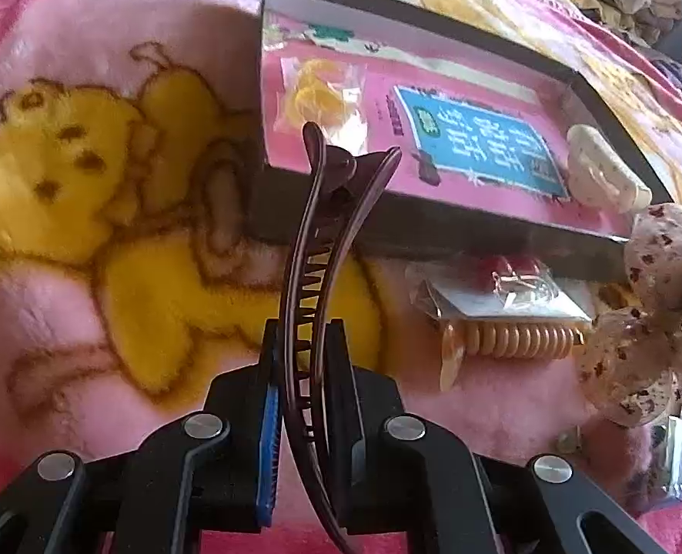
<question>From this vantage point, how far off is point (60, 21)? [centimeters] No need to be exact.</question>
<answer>Point (60, 21) appears at a camera distance of 23 centimeters.</answer>
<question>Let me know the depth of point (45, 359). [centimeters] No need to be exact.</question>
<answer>In this image, the depth of point (45, 359) is roughly 12 centimeters.</answer>
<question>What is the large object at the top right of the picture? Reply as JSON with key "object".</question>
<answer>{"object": "open shallow box with a pink inside"}</answer>
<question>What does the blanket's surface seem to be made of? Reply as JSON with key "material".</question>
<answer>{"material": "soft, fluffy fabric"}</answer>
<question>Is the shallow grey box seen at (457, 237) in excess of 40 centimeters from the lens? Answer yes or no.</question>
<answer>no</answer>
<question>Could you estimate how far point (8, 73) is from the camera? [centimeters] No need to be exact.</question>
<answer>Point (8, 73) has a depth from the camera of 20 centimeters.</answer>
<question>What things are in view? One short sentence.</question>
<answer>There is a long brown hair clip in a gripper, an open box with small items in it, a beige claw clip, clear plastic packets, and a spotted fabric item on a fluffy patterned blanket.</answer>
